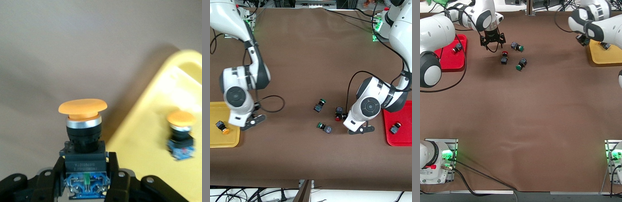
**What is the direct line distance between the yellow button at [84, 139] and the surface at [107, 51], in inches?**
Around 5.7 in

**Work out how far the yellow button at [84, 139] is from the camera's viewpoint. Give it in inches.**
Around 5.1 in

**For this image, determine the depth of the surface at [107, 51]. Give it in inches.**
Around 9.1 in

**distance from the surface at [190, 61] to the surface at [4, 129], in inches?**
Around 11.3 in

**Find the real distance, not the image one, between the surface at [139, 124] and the surface at [73, 171]. Give it in inches.**
Around 6.6 in

**How far does the surface at [0, 59] lie from the point of view of this shot, in inches?**
Around 8.5 in

